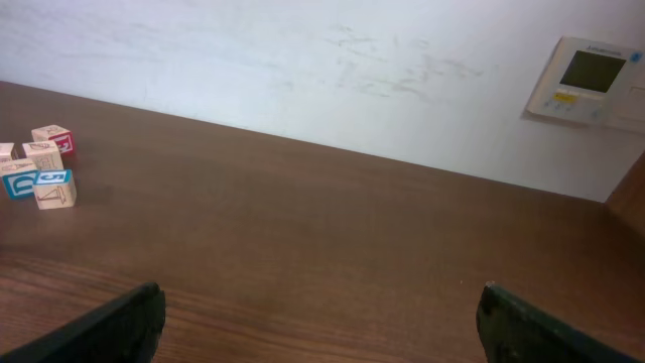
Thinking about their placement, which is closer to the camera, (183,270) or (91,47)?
(183,270)

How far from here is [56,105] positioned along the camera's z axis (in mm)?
571

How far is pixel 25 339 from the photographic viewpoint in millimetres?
233

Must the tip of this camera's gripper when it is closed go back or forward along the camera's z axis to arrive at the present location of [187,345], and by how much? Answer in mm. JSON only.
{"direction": "forward", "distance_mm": 155}

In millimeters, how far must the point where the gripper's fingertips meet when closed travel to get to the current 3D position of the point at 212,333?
208

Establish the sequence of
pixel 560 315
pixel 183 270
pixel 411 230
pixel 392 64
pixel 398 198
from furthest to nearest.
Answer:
pixel 392 64 > pixel 398 198 > pixel 411 230 > pixel 560 315 > pixel 183 270

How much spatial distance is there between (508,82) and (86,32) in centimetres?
73.9

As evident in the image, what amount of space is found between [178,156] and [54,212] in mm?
180

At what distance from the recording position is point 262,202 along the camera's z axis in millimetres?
433

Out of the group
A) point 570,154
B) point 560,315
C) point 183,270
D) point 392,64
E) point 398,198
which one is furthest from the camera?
point 570,154

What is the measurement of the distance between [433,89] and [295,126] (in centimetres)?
25.7

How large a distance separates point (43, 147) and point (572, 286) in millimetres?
667

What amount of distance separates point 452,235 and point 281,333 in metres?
0.280

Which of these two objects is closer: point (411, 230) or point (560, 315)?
point (560, 315)

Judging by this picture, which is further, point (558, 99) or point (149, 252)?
point (558, 99)

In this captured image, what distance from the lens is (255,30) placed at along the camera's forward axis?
547 mm

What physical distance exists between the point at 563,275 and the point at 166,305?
463 mm

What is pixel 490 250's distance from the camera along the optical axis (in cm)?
43.2

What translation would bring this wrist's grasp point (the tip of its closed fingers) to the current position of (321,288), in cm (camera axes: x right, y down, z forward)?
(0.3, 7.3, 22.9)

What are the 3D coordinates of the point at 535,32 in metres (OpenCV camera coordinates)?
(0.345, -0.236, 0.517)

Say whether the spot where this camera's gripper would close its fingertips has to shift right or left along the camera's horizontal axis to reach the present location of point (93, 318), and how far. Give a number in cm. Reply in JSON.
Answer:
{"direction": "left", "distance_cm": 4.8}

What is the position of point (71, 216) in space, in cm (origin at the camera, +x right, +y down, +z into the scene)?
(-26.4, 3.8, 34.4)

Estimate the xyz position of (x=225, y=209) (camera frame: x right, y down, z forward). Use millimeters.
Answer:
(-117, 36, 406)

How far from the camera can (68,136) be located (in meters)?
0.436

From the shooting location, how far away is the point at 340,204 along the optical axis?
46.3 cm

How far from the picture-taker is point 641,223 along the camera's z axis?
57.0cm

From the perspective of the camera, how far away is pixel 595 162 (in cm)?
61.1
